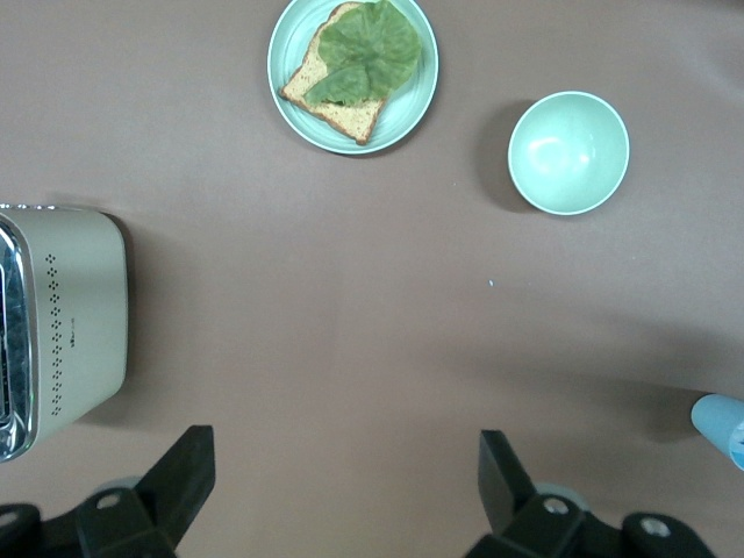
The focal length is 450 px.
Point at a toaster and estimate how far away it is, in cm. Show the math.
Pixel: (63, 258)
Endpoints: (63, 208), (63, 426)
Apparent size = 426 - 208 = 218 px
Real size ≈ 23.8 cm
Depth = focal length × real size / apparent size = 450 × 23.8 / 218 = 49.1 cm
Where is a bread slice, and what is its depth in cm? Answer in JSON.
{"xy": [355, 121], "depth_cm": 53.1}
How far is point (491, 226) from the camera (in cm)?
56.8
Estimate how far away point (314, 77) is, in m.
0.52
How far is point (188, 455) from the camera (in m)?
0.13
